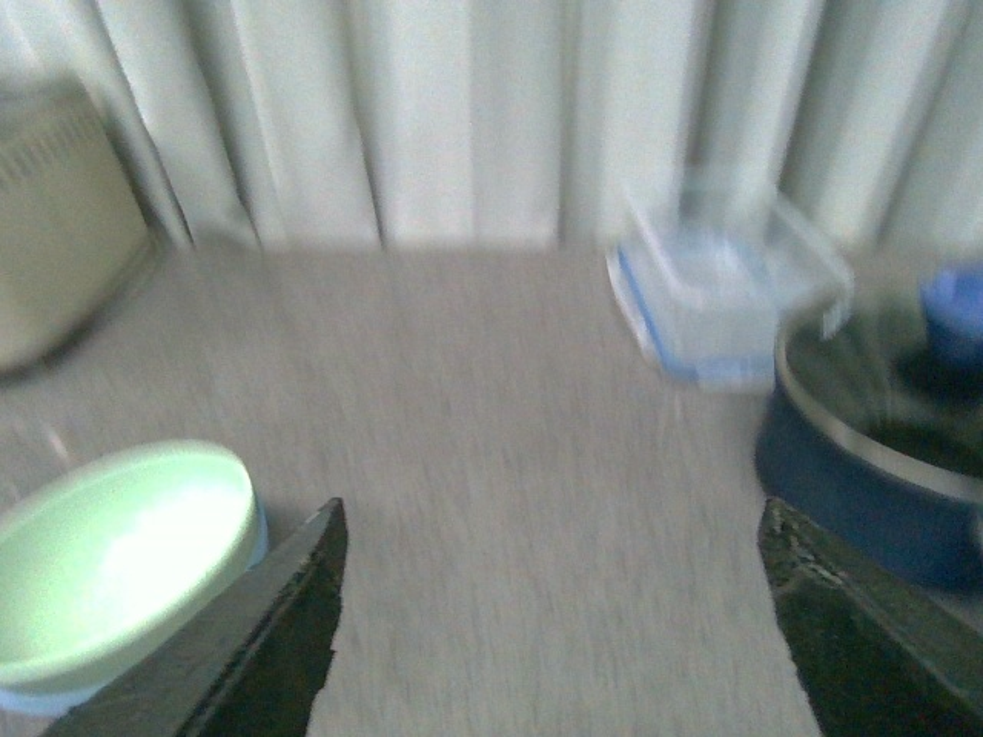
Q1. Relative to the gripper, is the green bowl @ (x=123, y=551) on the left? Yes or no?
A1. yes

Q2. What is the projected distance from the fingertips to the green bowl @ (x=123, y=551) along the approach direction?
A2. 16.3 cm

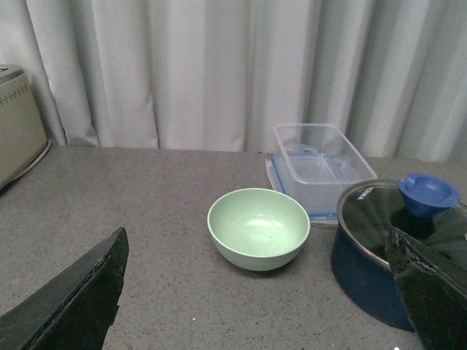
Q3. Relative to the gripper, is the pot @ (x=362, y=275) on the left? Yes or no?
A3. no

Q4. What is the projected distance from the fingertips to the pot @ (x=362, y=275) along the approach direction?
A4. 16.0 cm

